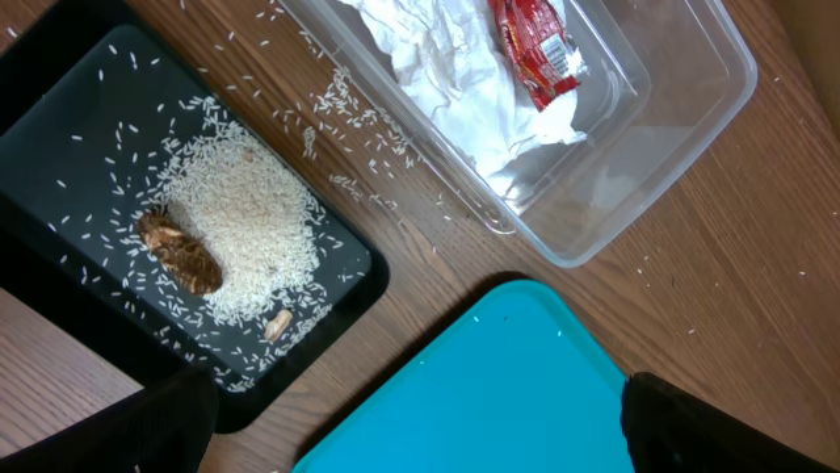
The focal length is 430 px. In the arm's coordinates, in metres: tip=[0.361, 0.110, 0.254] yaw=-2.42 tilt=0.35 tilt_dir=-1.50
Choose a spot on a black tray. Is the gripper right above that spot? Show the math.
Black tray: at (62, 105)
Going straight down, the gripper lands at: (353, 225)
Error right in the picture ≈ -0.191 m
Error up in the picture ≈ 0.086 m
Picture right, in the arm's axes = (cos(yaw), sin(yaw)) = (cos(-2.42), sin(-2.42)) = (-0.751, -0.661)
Picture up, in the arm's axes = (-sin(yaw), cos(yaw)) = (0.661, -0.751)
Move = error right * picture right + error up * picture up = -0.191 * (-0.751, -0.661) + 0.086 * (0.661, -0.751) = (0.200, 0.062) m
Goal = tip + move = (0.361, 0.110) + (0.200, 0.062) = (0.561, 0.172) m
Length of the move = sqrt(0.200^2 + 0.062^2) = 0.209 m
Lined up (within 0.02 m)? 0.209 >= 0.02, so no
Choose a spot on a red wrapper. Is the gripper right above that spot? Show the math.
Red wrapper: at (532, 30)
Going straight down, the gripper lands at: (353, 225)
Error right in the picture ≈ 0.130 m
Error up in the picture ≈ 0.146 m
Picture right, in the arm's axes = (cos(yaw), sin(yaw)) = (cos(-2.42), sin(-2.42)) = (-0.751, -0.661)
Picture up, in the arm's axes = (-sin(yaw), cos(yaw)) = (0.661, -0.751)
Move = error right * picture right + error up * picture up = 0.130 * (-0.751, -0.661) + 0.146 * (0.661, -0.751) = (-0.001, -0.196) m
Goal = tip + move = (0.361, 0.110) + (-0.001, -0.196) = (0.360, -0.086) m
Length of the move = sqrt((-0.001)^2 + (-0.196)^2) = 0.196 m
Lined up (within 0.02 m)? 0.196 >= 0.02, so no
